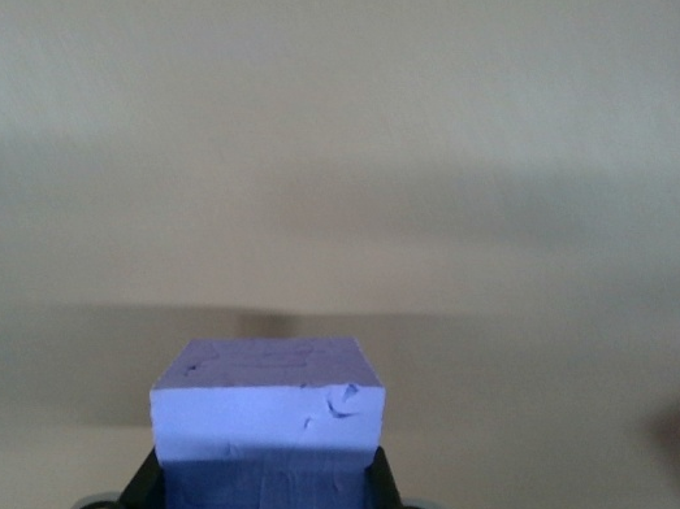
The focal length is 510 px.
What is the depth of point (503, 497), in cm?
27.1
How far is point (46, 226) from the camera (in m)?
0.21
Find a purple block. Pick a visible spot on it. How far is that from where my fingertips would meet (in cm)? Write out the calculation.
Where the fingertips would meet: pixel (268, 484), depth ≈ 16.4 cm
Purple block: pixel (265, 425), depth ≈ 13.4 cm
Forward = object depth - fingertip depth = 13.4 - 16.4 = -3.0 cm
Right of the fingertips ≈ 0.1 cm
Down from the fingertips ≈ -2.7 cm
Distance = sqrt(forward^2 + right^2 + down^2) = sqrt((-3.0)^2 + 0.1^2 + (-2.7)^2) = 4.0 cm
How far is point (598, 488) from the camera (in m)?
0.27
